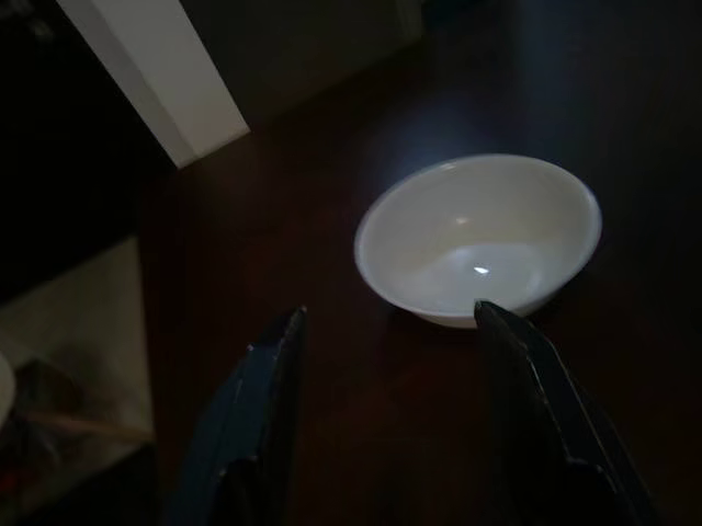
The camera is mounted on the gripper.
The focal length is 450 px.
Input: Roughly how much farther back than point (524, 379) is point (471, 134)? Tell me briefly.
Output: Roughly 34.9 centimeters.
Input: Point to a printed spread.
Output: I can't see the printed spread here.
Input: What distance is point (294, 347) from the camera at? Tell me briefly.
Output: Depth: 9.3 centimeters.
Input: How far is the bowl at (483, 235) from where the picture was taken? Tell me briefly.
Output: The depth is 31.3 centimeters.
